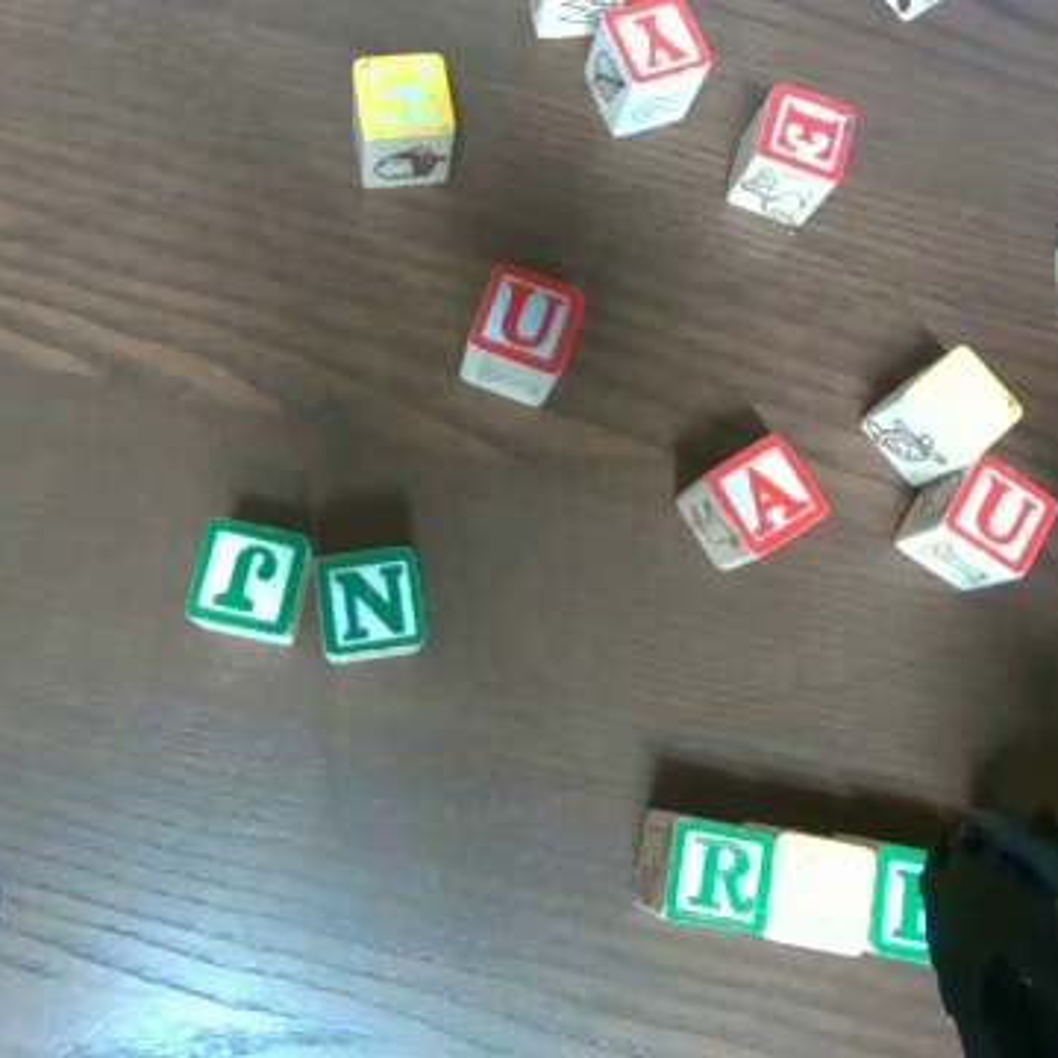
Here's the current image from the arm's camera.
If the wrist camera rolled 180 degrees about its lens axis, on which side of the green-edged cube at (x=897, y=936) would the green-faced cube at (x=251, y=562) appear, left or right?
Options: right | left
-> right
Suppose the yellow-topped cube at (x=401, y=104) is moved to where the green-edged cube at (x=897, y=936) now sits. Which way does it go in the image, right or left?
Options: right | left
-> right
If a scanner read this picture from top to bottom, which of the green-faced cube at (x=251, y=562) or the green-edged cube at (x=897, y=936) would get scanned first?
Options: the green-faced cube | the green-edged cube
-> the green-faced cube
